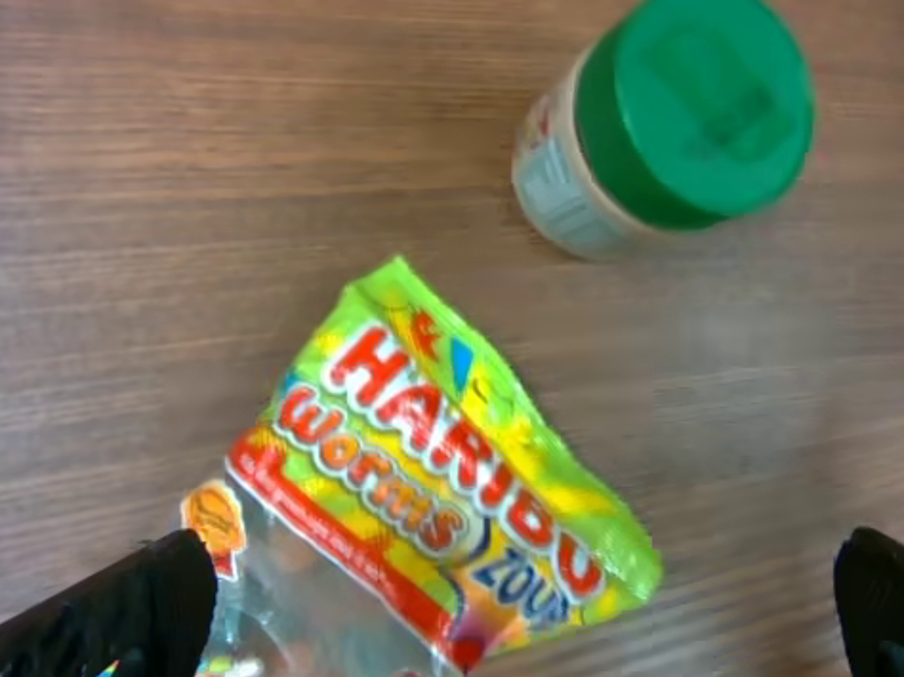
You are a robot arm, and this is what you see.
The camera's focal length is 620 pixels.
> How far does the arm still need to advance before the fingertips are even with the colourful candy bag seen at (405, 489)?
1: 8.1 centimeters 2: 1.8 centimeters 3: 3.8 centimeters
1
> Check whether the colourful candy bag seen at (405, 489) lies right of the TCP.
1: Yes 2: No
2
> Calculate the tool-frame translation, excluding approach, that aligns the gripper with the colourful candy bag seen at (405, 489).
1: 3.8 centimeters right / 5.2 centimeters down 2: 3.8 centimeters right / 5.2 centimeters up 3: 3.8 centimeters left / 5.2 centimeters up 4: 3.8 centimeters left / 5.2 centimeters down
4
